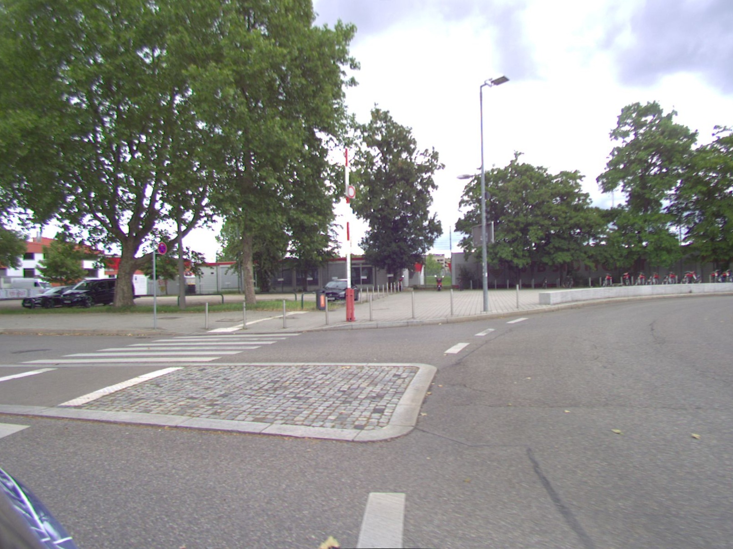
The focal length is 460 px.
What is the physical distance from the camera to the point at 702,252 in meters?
38.8

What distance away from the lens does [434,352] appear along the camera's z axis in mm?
9548

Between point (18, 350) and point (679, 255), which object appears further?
point (679, 255)

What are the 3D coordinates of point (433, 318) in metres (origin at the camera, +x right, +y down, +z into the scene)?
(2.53, 1.61, 17.15)

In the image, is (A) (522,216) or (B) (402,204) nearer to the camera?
(A) (522,216)

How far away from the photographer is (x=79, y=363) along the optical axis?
10.1 metres

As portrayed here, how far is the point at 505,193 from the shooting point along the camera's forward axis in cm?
3915

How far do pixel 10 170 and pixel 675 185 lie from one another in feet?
138

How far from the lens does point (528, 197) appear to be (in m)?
36.3

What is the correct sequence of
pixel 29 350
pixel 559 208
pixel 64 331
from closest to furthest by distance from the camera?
pixel 29 350 → pixel 64 331 → pixel 559 208

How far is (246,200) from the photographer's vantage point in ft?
70.3

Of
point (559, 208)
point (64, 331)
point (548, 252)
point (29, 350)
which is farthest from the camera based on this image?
point (548, 252)

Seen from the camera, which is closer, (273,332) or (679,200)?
(273,332)

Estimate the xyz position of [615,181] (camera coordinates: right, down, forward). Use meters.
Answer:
(20.94, -7.62, 37.42)

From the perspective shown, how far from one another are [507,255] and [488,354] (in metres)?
28.3

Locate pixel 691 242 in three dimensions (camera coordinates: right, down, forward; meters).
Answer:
(26.03, -2.48, 35.36)

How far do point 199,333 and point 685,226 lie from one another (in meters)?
40.3

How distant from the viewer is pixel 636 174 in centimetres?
3602

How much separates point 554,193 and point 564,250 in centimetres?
466

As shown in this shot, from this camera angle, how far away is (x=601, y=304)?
785 inches

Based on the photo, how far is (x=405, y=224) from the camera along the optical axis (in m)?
40.6

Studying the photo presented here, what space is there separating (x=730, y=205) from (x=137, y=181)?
42896 mm

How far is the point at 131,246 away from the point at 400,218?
2382cm
